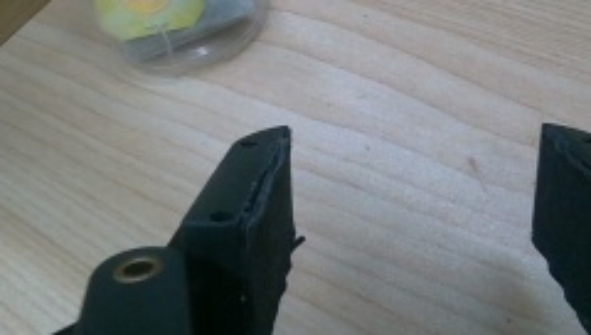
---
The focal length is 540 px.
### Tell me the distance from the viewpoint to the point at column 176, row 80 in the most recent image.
about 16.2 cm

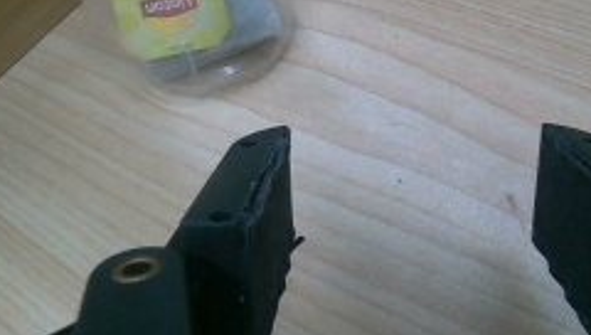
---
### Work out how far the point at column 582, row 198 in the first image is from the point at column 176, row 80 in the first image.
about 12.0 cm

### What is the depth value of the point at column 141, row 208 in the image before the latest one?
about 14.3 cm

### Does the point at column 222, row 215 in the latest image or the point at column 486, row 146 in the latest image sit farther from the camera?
the point at column 486, row 146 in the latest image

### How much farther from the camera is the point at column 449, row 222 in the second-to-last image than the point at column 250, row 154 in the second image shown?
3.5 cm

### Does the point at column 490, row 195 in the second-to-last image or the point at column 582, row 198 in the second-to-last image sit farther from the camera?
the point at column 490, row 195 in the second-to-last image

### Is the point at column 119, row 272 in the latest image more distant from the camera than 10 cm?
no

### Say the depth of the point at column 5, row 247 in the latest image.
about 14.5 cm

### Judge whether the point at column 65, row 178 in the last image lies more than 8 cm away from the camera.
yes

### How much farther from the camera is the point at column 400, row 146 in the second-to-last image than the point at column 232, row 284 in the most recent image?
6.5 cm

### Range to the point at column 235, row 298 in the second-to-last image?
about 7.2 cm

